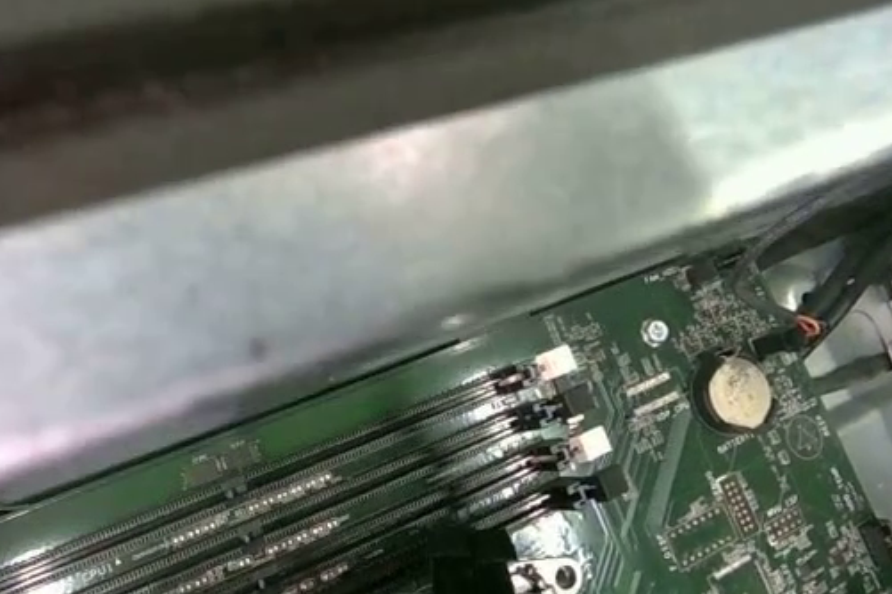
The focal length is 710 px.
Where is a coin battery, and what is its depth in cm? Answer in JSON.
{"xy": [730, 388], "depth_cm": 19.4}
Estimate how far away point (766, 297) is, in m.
0.211
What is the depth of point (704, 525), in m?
0.188
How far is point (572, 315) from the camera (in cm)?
19.4
